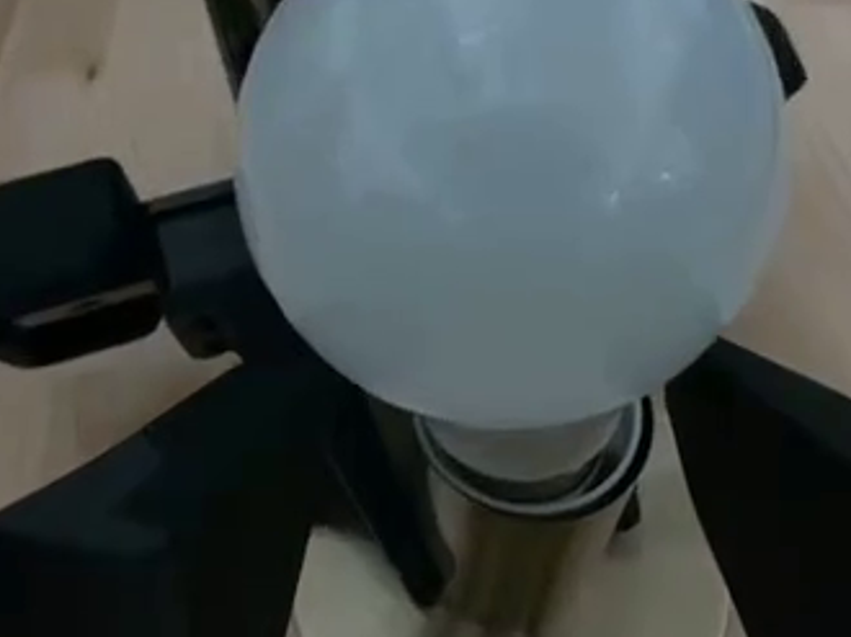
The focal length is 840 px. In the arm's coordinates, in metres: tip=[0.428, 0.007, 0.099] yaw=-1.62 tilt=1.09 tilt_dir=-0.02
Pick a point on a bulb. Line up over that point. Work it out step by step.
Bulb: pixel (514, 135)
Where the gripper would land: (488, 529)
Gap right in the picture ≈ 0.000 m
Gap up in the picture ≈ -0.008 m (measured in the arm's xy plane; from this camera angle, the point appears above the landing spot)
Picture right, in the arm's axes = (cos(yaw), sin(yaw)) = (cos(-1.62), sin(-1.62)) = (-0.049, -0.999)
Picture up, in the arm's axes = (-sin(yaw), cos(yaw)) = (0.999, -0.049)
Move = gap right · picture right + gap up · picture up = 0.000 · (-0.049, -0.999) + (-0.008) · (0.999, -0.049) = (-0.008, 0.000) m
New position = tip + move = (0.428, 0.007) + (-0.008, 0.000) = (0.420, 0.007) m
Length of the move = √((-0.008)² + 0.000²) = 0.008 m
Lined up already (within 0.02 m)? 0.008 < 0.02, so yes
